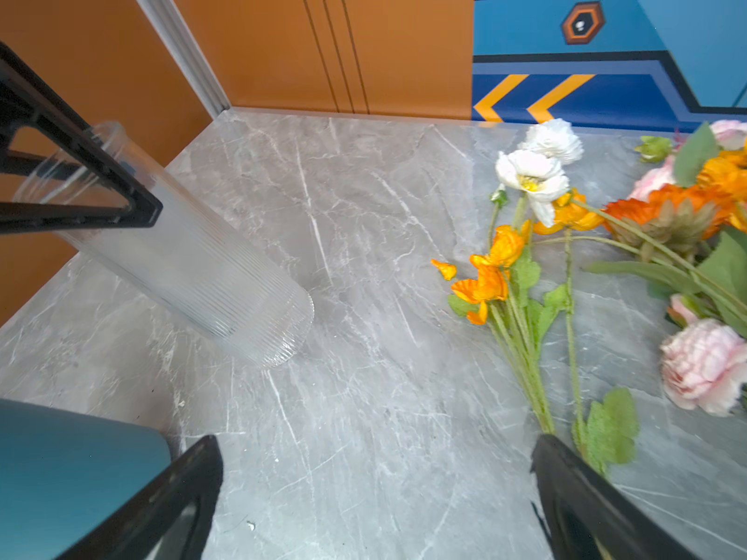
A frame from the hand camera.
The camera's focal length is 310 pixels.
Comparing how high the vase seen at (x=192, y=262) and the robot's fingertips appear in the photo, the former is higher.
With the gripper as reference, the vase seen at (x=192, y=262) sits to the left.
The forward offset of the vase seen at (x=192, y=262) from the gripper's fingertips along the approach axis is 13.3 cm.
